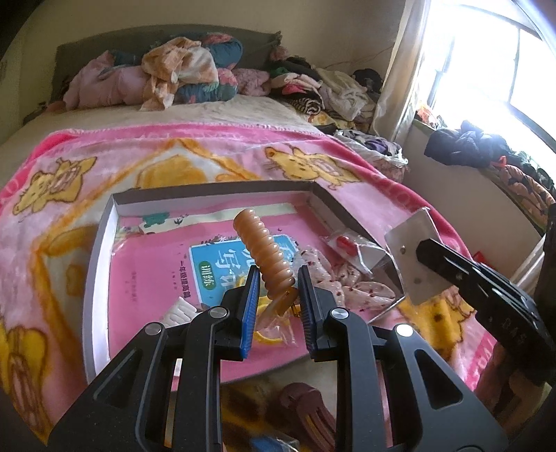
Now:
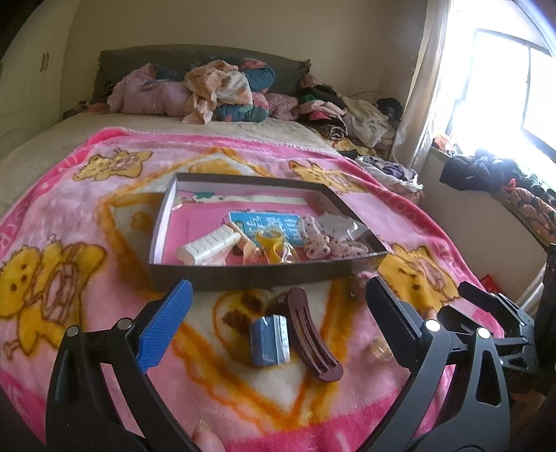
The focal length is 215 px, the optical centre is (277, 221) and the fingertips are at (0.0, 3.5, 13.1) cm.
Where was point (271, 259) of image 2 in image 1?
[264, 343]
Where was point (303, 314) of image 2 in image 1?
[317, 413]
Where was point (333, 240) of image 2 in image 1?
[346, 287]
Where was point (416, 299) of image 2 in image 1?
[439, 334]
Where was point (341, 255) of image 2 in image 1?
[359, 308]
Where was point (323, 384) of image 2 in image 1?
out of view
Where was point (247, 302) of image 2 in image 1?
[237, 406]
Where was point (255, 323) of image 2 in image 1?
[259, 447]
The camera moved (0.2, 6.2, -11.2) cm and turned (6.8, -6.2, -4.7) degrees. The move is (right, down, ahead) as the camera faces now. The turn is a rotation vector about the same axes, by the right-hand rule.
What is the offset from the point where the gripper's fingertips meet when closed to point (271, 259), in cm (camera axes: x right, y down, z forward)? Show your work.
Match in image 1: (264, 343)
Lens distortion: significant, but it mostly cancels in the depth
Without the rotation = (264, 343) rotated by (-6.8, 6.2, 4.7) degrees = (275, 378)
Parallax in y = 378 - 259 = 119 px
Pixels from centre = 378 - 221 = 157 px
Depth = (focal length × move down - pixels from centre × move ahead) / parallax = (215 × 6.2 - 157 × (-11.2)) / 119 = (1333 - (-1758.4)) / 119 = 3091.4 / 119 = 26.0 cm
Right of the camera = (x - centre x) × depth / focal length = (271 - 277) × 26.0 / 215 = -0.7 cm
Down from the camera = (y - centre y) × depth / focal length = (259 - 221) × 26.0 / 215 = 4.6 cm
From the fingertips = (right, down, depth) - fingertips = (-0.7, 4.6, 26.0) - (0.0, 3.5, 13.1) = (-0.7, 1.1, 12.9) cm
Between the fingers? no
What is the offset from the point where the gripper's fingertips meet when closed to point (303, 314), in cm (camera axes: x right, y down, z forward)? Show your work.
Match in image 1: (317, 413)
Lens distortion: too large to triangulate
Depth by eye ≈ 20.1 cm
Right of the camera ≈ 2.6 cm
Down from the camera ≈ 9.4 cm
From the fingertips = (right, down, depth) - fingertips = (2.6, 9.4, 20.1) - (0.0, 3.5, 13.1) = (2.6, 5.9, 7.0) cm
Between the fingers? no
